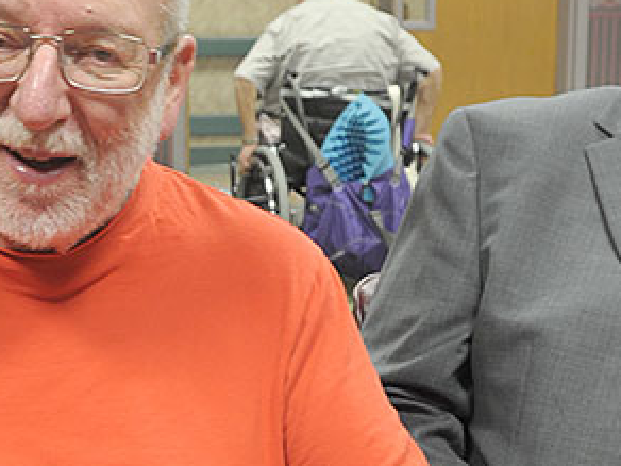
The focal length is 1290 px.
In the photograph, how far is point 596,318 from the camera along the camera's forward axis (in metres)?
1.41

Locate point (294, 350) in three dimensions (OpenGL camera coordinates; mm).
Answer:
(-15, -105, -1163)

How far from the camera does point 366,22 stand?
517 centimetres

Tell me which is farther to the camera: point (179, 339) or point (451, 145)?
point (451, 145)

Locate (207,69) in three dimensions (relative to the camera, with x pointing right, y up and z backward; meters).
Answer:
(-0.70, 1.11, -8.71)

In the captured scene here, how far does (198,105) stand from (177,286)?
302 inches

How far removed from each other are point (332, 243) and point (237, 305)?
3.46 meters

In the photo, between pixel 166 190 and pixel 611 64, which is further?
pixel 611 64

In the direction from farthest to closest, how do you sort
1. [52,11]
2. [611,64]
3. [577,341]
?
[611,64]
[577,341]
[52,11]

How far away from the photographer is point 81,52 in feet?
3.54

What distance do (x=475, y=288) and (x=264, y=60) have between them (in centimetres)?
385

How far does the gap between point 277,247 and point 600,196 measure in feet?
1.45

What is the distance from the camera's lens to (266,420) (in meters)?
1.14

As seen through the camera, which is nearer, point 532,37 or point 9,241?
point 9,241

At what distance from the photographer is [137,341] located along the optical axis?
1.14 meters

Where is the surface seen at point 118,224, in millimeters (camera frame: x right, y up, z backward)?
(-177, 8, -1182)

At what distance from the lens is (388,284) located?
1.50m

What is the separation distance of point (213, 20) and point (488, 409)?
24.5 feet

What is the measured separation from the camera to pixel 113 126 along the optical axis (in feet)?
3.67

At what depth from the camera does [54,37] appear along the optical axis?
106cm

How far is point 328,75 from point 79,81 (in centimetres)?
408

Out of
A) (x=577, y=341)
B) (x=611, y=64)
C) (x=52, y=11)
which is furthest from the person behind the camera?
(x=611, y=64)

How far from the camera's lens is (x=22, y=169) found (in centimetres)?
110
